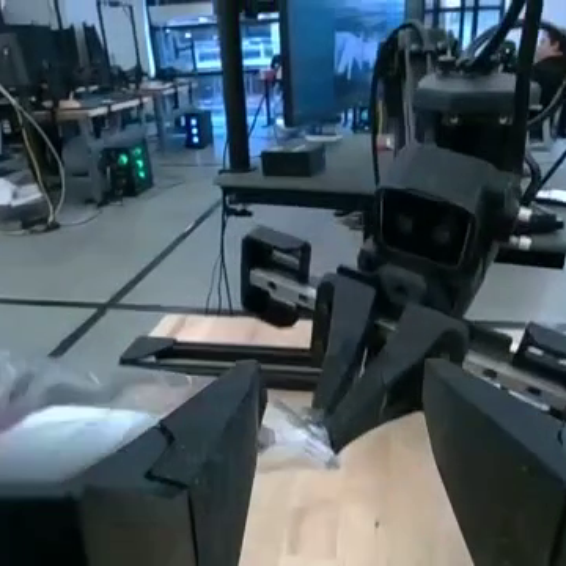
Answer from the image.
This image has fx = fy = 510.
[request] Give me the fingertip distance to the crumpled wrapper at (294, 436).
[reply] Around 3.2 inches, I'd say.
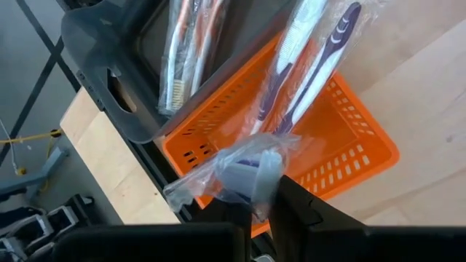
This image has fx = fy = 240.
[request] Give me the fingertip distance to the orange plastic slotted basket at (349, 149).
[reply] Around 4.7 inches, I'd say.
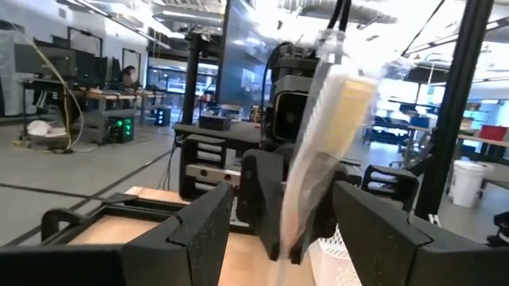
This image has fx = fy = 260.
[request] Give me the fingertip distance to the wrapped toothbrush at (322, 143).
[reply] Around 1.1 inches, I'd say.
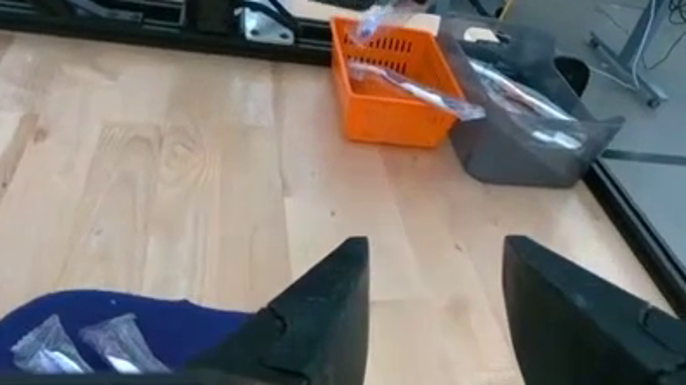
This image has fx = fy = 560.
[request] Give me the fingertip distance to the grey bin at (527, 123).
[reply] Around 16.0 inches, I'd say.
